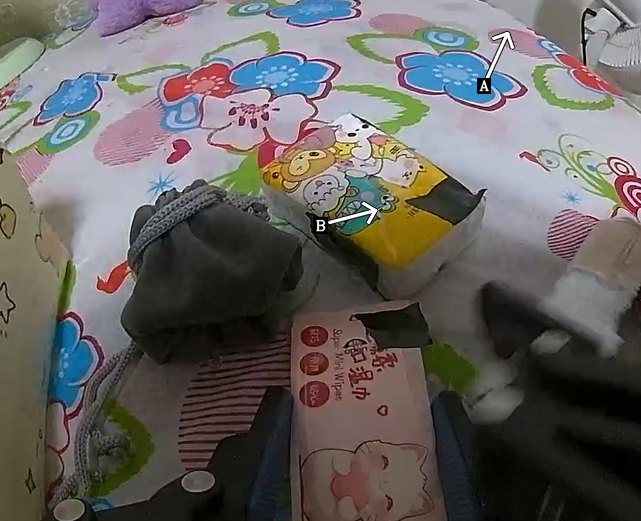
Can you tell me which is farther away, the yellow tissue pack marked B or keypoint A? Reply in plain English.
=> Given the yellow tissue pack marked B and keypoint A, the farther one from the lens is keypoint A.
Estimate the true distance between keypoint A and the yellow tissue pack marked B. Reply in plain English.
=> The distance of keypoint A from the yellow tissue pack marked B is about 281 millimetres.
